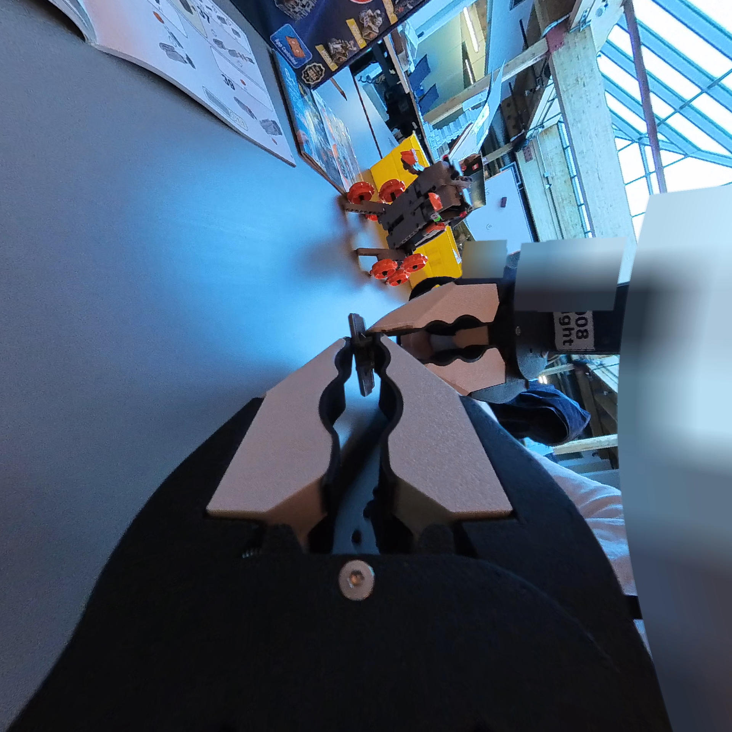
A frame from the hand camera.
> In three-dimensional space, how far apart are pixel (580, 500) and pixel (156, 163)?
18.3 inches.
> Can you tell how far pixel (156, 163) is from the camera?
6.5 inches.
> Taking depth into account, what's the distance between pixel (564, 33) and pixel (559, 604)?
306.7 inches.
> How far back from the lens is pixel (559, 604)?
2.0 inches.
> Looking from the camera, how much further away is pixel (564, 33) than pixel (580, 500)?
177.8 inches.
